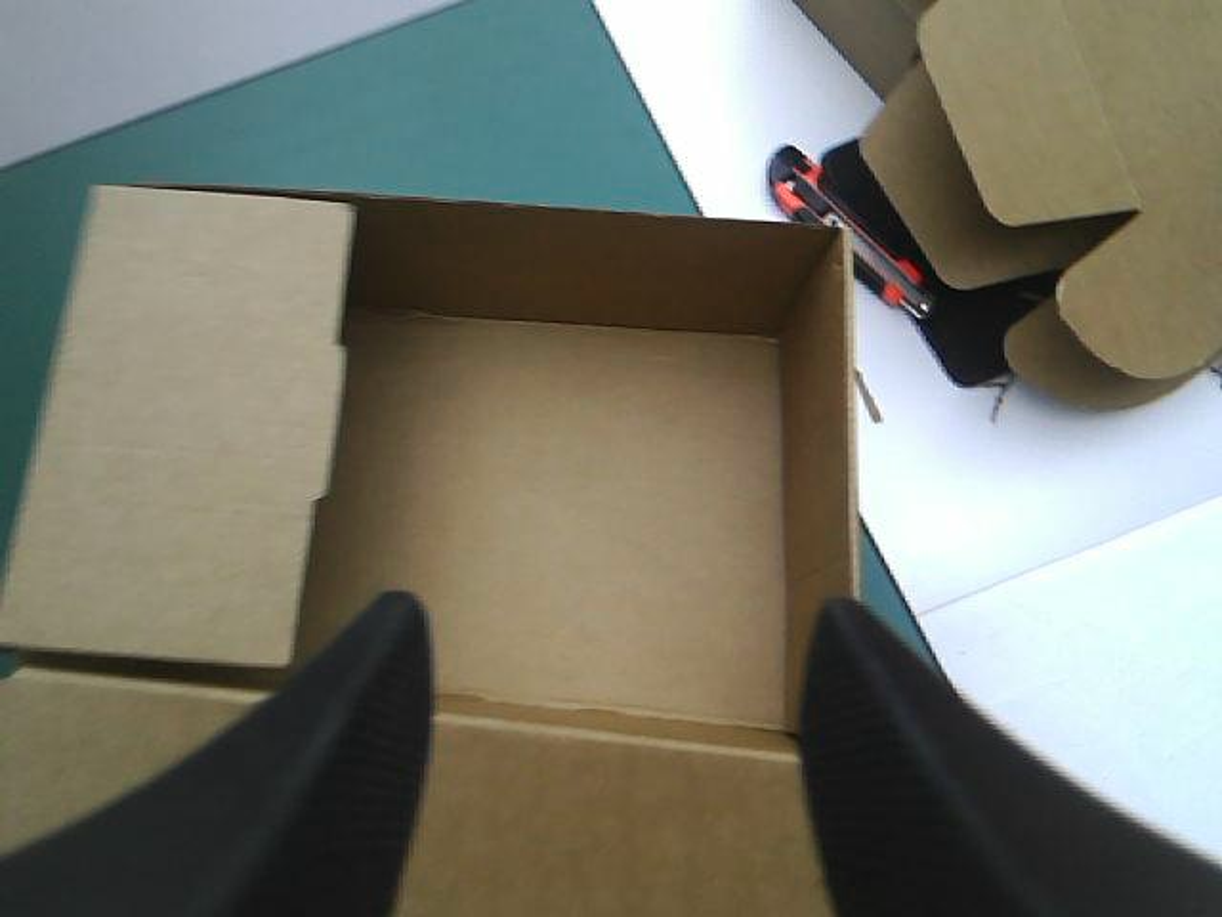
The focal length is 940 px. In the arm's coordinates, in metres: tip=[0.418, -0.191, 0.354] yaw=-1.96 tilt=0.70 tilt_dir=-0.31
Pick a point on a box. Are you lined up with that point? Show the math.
Box: at (566, 425)
Going straight down, the gripper lands at: (651, 714)
Gap right in the picture ≈ -0.039 m
Gap up in the picture ≈ 0.126 m
Picture right, in the arm's axes = (cos(yaw), sin(yaw)) = (cos(-1.96), sin(-1.96)) = (-0.379, -0.925)
Picture up, in the arm's axes = (-sin(yaw), cos(yaw)) = (0.925, -0.379)
Move = gap right · picture right + gap up · picture up = -0.039 · (-0.379, -0.925) + 0.126 · (0.925, -0.379) = (0.131, -0.012) m
New position = tip + move = (0.418, -0.191) + (0.131, -0.012) = (0.549, -0.203) m
Distance to move = √(0.131² + (-0.012)²) = 0.132 m
Lined up (within 0.02 m)? 0.132 ≥ 0.02, so no
